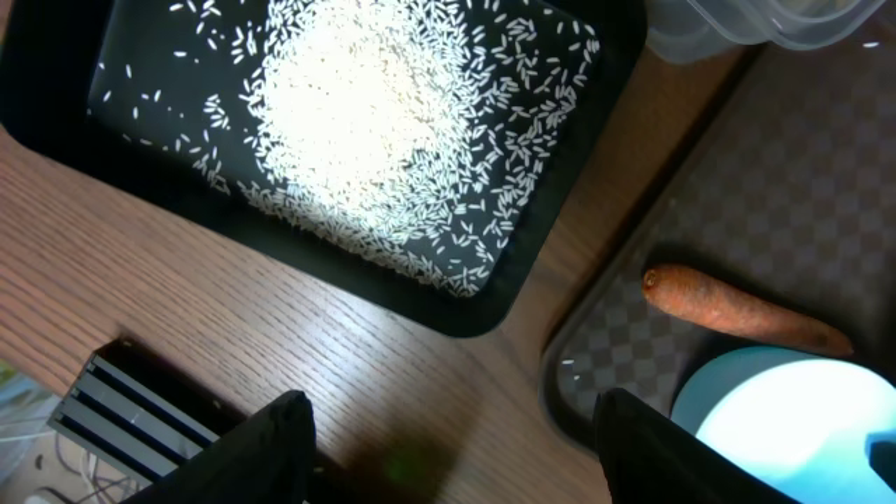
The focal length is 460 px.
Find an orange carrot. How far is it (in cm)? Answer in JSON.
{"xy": [682, 291], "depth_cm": 23.9}
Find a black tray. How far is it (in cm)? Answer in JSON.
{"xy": [58, 30], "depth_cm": 22.6}
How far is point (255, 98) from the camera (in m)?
0.25
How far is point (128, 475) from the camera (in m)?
0.28
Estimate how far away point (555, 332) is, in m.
0.28
